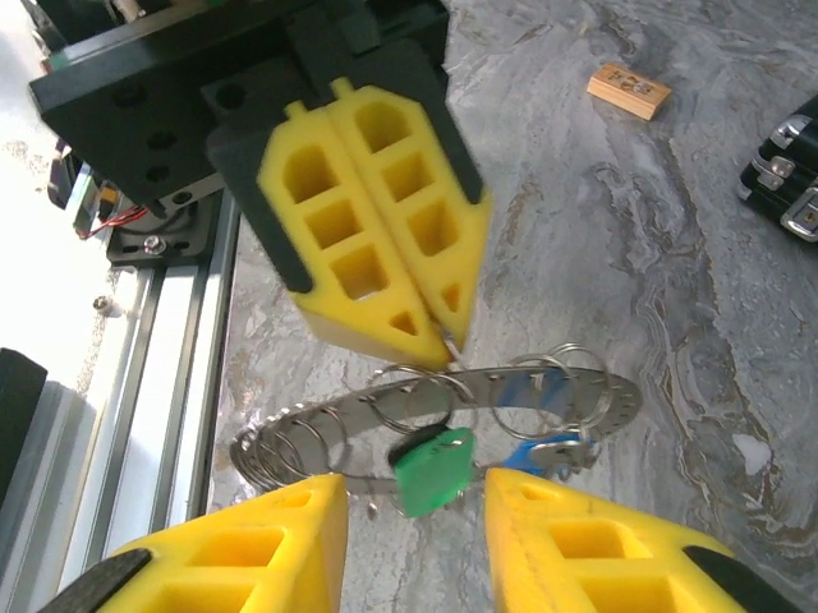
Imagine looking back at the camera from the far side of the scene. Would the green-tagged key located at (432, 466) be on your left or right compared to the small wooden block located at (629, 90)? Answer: Right.
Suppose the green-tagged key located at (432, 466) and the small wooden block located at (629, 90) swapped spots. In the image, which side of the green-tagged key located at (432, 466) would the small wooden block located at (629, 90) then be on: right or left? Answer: Left.
